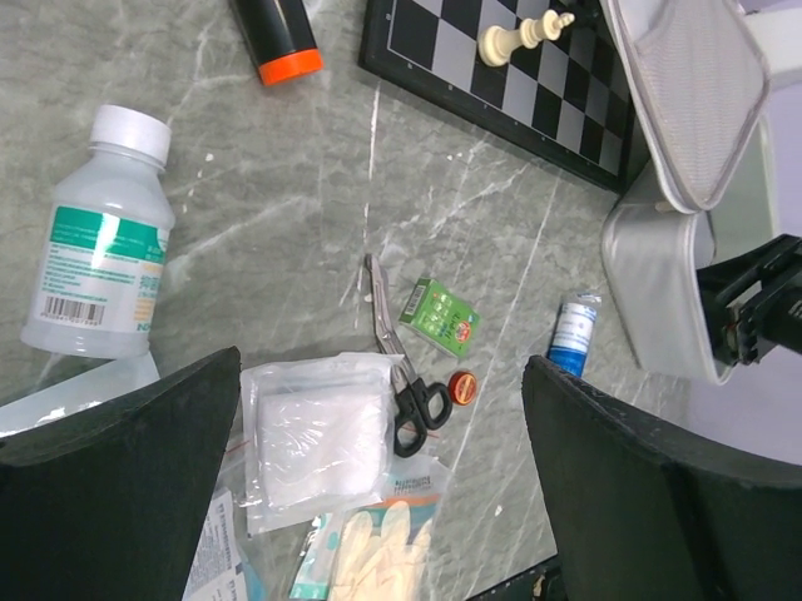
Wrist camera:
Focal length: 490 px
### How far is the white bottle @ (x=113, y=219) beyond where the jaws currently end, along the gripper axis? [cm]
Along where the gripper points, the separation between its tips and the white bottle @ (x=113, y=219) is 6.0 cm.

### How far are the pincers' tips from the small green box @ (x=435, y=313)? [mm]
The small green box @ (x=435, y=313) is located 192 mm from the end effector's fingertips.

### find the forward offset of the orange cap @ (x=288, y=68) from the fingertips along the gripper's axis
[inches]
Along the tool axis, the orange cap @ (x=288, y=68) sits beyond the tool tip by 6.4 in.

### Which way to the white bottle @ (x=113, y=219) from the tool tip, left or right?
To line up with the white bottle @ (x=113, y=219), the gripper must shift left.

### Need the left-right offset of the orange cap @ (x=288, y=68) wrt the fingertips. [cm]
The left-right offset of the orange cap @ (x=288, y=68) with respect to the end effector is 5.1 cm left.

